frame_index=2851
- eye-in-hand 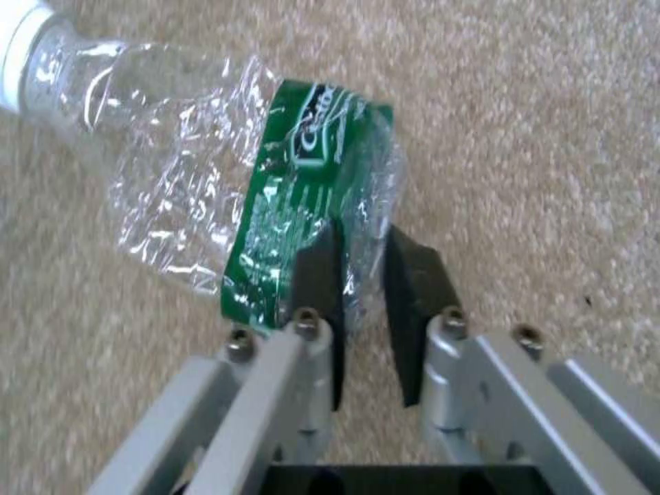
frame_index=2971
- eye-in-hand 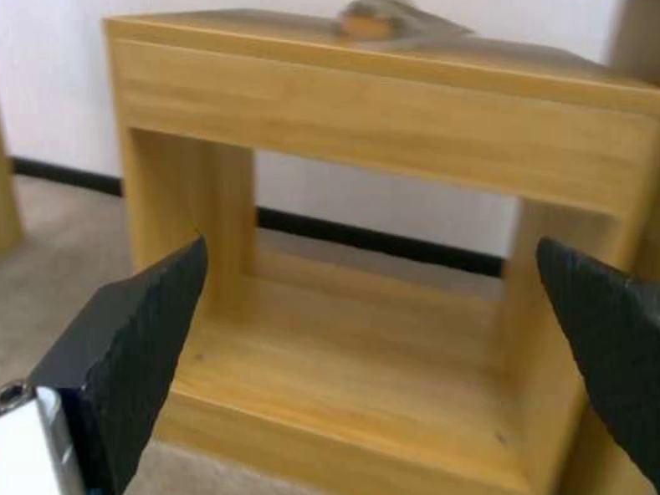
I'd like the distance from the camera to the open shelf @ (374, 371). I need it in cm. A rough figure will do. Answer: 69
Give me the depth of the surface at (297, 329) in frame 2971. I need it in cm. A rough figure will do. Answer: 76
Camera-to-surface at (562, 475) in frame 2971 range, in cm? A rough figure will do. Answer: 60
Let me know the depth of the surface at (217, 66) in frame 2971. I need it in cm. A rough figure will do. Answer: 44
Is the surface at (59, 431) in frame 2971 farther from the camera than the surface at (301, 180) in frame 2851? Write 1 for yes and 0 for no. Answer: 0
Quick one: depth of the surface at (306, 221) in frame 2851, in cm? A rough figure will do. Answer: 13
